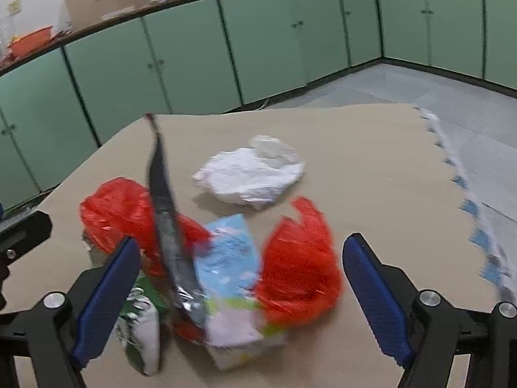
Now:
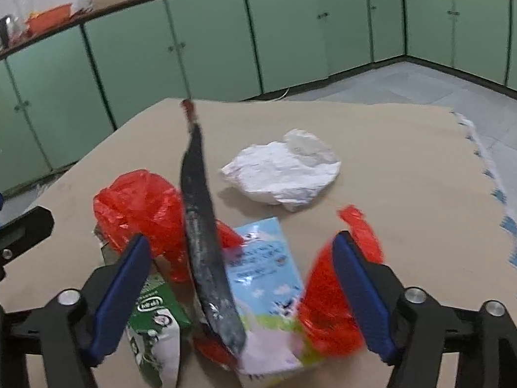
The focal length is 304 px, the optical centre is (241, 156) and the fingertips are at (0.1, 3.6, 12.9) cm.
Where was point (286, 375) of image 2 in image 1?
[253, 350]
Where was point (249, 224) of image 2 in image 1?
[217, 221]
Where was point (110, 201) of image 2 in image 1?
[94, 206]
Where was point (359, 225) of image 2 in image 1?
[309, 212]
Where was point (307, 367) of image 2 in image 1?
[270, 341]
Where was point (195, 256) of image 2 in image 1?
[167, 250]
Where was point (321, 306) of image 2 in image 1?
[276, 283]
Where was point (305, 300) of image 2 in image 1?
[262, 281]
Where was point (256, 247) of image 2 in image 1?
[223, 241]
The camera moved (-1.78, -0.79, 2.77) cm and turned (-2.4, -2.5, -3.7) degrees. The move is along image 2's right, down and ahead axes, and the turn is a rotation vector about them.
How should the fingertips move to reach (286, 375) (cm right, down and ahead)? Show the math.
Same point in image 1: (253, 350)
Lens distortion: too large to triangulate
Depth ≈ 12.7 cm
Right of the camera ≈ 2.3 cm
Down from the camera ≈ 11.5 cm
Offset = (right, down, depth) − fingertips = (2.3, 11.5, 12.7) − (0.1, 3.6, 12.9) = (2.2, 7.9, -0.2) cm
Between the fingers? no
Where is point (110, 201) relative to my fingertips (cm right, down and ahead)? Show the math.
Same point in image 1: (94, 206)
Lens distortion: too large to triangulate
Depth ≈ 20.4 cm
Right of the camera ≈ -9.5 cm
Down from the camera ≈ 3.3 cm
Offset = (right, down, depth) − fingertips = (-9.5, 3.3, 20.4) − (0.1, 3.6, 12.9) = (-9.6, -0.3, 7.5) cm
Between the fingers? no
